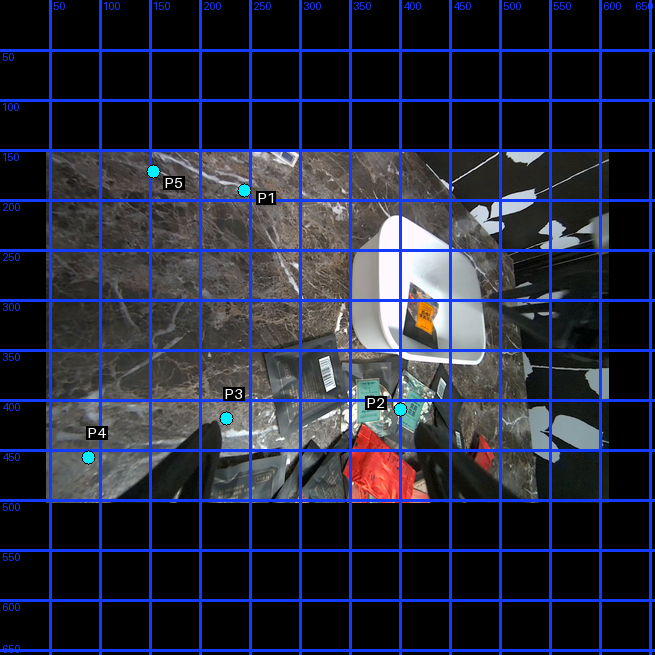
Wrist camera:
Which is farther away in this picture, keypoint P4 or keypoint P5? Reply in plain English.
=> Of the pair keypoint P4 and keypoint P5, the one farther out is keypoint P5.
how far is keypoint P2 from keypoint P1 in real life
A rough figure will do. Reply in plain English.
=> Measured point to point, keypoint P1 and keypoint P2 are 0.32 m apart.
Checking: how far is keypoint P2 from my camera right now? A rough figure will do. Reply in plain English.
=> Judging by eye, keypoint P2 is 0.28 m from the camera.
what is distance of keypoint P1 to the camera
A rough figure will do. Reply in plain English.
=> The picture puts keypoint P1 at a depth of 0.21 m.
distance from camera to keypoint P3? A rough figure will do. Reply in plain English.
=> The distance from the camera to keypoint P3 is 0.17 m.
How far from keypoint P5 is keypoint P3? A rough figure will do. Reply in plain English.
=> distance from keypoint P3 to keypoint P5 is roughly 0.21 m
